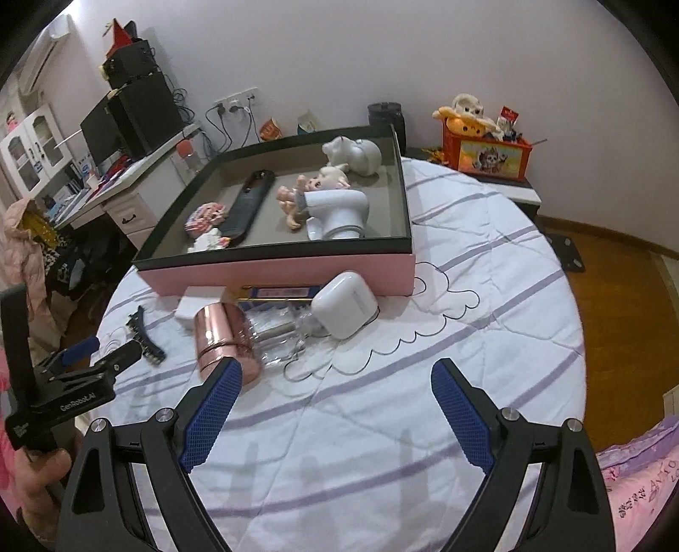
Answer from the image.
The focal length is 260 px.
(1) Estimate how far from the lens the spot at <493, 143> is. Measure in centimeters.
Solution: It's 67.5 cm away.
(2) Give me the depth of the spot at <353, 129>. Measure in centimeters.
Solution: Maybe 30.1 cm.
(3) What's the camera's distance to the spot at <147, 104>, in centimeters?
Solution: 68.5 cm or so.
